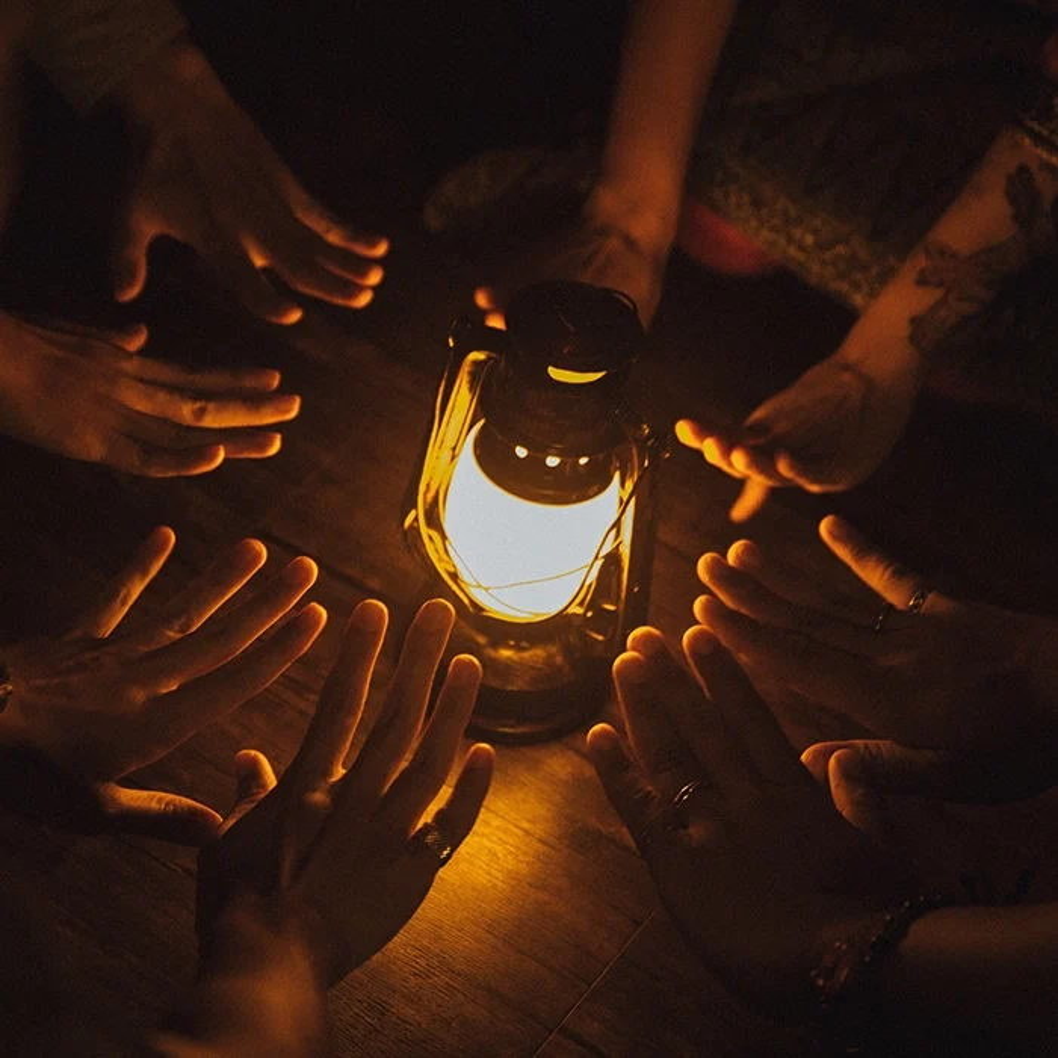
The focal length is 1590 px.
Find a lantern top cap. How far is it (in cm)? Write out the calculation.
Position in the image: (575, 327)
Opposite edges: (507, 318), (646, 336)
Span in pixels = √((646 − 507)² + (336 − 318)²) = 140 px
True span ≈ 6.3 cm
Depth = focal length × true span / span in pixels = 1590 × 6.3 / 140 = 71.5 cm
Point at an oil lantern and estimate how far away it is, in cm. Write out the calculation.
Position in the image: (540, 505)
Opposite edges: (531, 736), (549, 283)
Span in pixels = √((549 − 531)² + (736 − 283)²) = 453 px
True span ≈ 22.3 cm
Depth = focal length × true span / span in pixels = 1590 × 22.3 / 453 = 78.3 cm
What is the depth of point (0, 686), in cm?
77.1
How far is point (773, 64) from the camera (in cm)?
112.5
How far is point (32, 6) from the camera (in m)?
0.97
